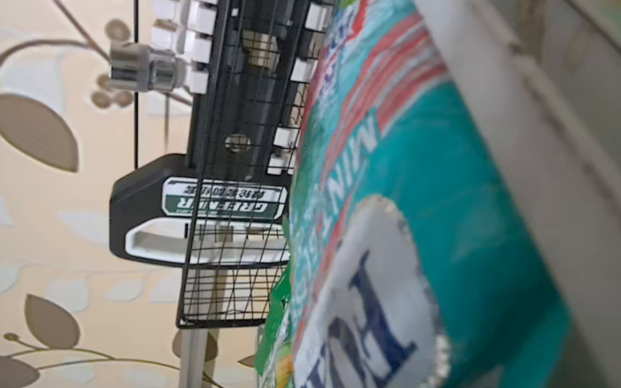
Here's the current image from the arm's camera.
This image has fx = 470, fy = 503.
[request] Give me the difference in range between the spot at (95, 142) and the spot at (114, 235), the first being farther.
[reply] 0.152 m
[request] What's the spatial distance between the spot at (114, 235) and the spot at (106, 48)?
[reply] 0.172 m
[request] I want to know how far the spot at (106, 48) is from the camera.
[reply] 0.398 m
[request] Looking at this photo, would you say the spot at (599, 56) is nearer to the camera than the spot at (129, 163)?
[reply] Yes
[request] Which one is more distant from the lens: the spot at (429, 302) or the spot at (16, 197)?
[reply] The spot at (16, 197)
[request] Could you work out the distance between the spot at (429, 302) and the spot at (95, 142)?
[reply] 0.448 m
